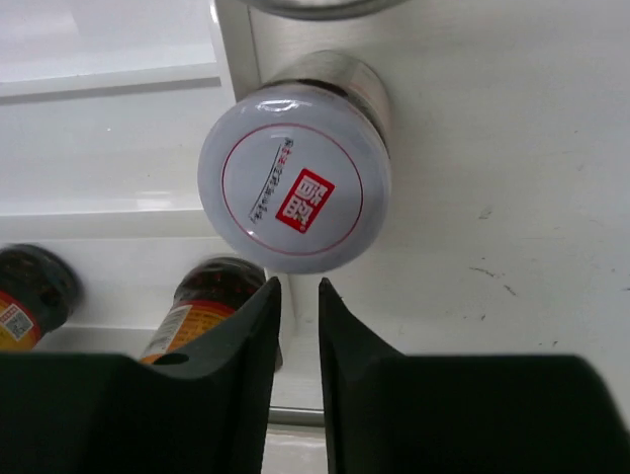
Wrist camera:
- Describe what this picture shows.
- A wrist or hand-held camera looks down past two dark gripper fingers at a jar with a pale lid on a white surface, with dark containers with orange labels at the lower left.
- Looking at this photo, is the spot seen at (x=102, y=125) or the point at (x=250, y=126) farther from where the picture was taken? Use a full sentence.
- Comparing the point at (x=250, y=126) and the spot seen at (x=102, y=125), the more distant object is the spot seen at (x=102, y=125).
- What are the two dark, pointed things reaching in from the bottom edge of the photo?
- Gripper fingers
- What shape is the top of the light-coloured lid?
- The top of the lid is round.
